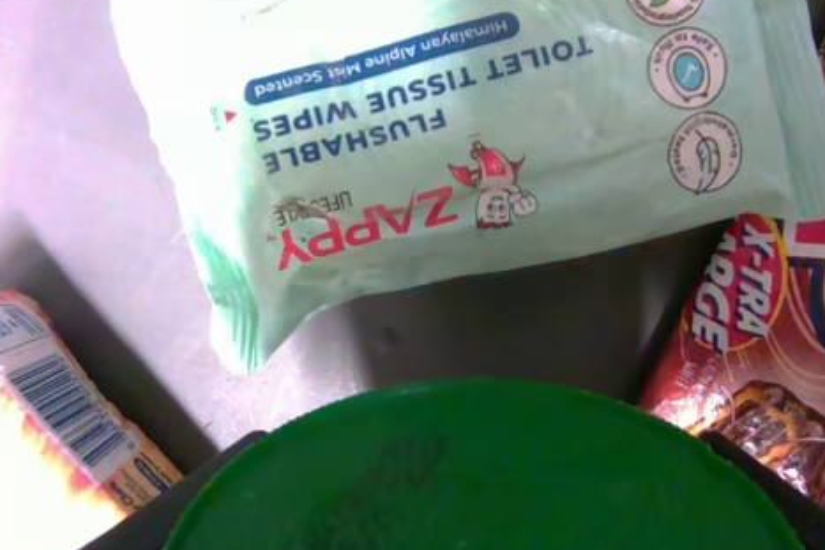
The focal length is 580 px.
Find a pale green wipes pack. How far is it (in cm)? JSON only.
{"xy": [444, 112], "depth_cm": 10.0}
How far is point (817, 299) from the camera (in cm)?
11.5
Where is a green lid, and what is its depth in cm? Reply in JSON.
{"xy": [488, 481], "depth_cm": 6.5}
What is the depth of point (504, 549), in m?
0.060
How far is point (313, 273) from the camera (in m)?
0.103
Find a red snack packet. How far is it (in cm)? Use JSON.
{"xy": [813, 296], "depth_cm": 11.5}
